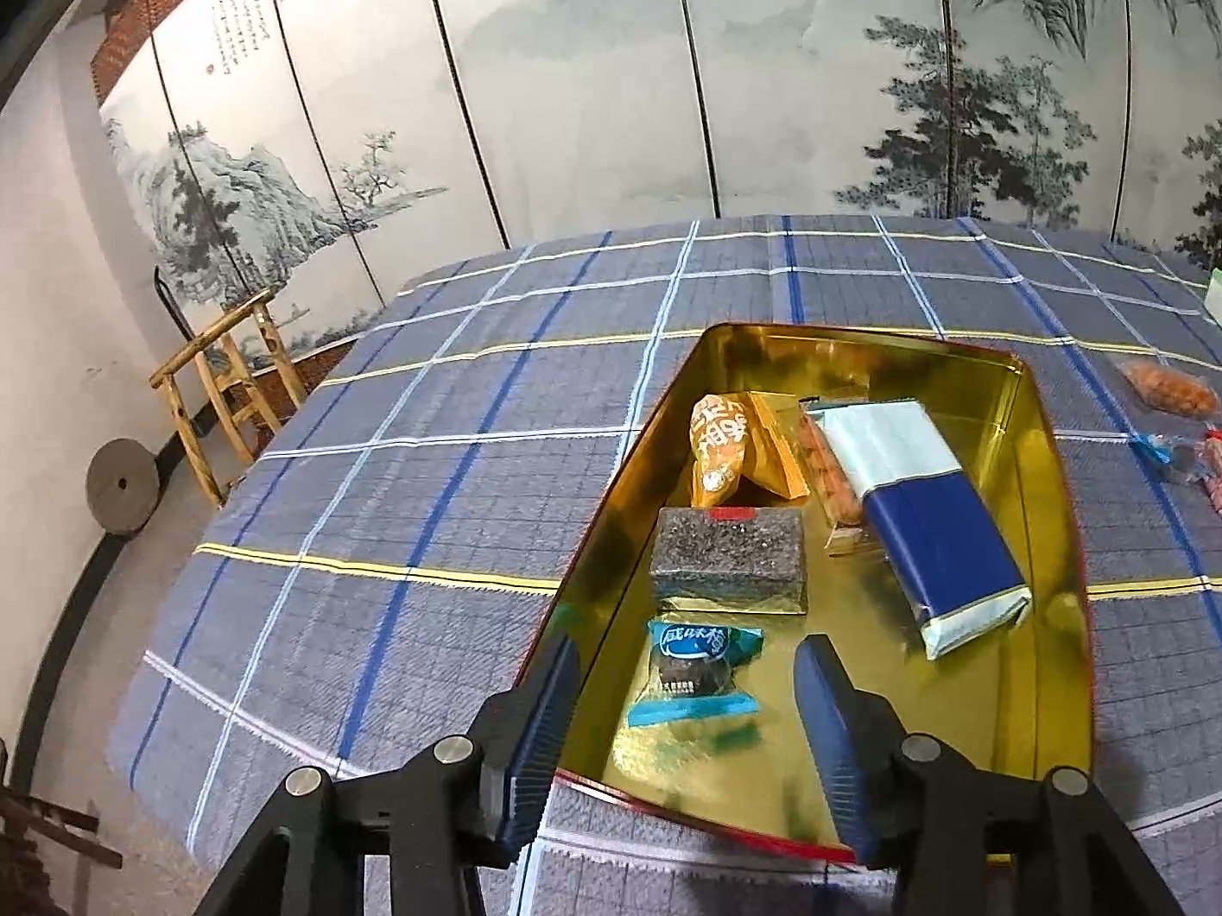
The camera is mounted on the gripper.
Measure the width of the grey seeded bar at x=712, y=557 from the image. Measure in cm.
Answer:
Something like 4.0 cm.
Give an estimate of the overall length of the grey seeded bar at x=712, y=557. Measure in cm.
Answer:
Around 5.8 cm, longest side.
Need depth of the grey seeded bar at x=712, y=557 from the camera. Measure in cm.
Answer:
20.0 cm.
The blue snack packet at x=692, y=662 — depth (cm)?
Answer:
It's about 17.4 cm away.
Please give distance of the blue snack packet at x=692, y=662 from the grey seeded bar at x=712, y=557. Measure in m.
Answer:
Around 0.043 m.
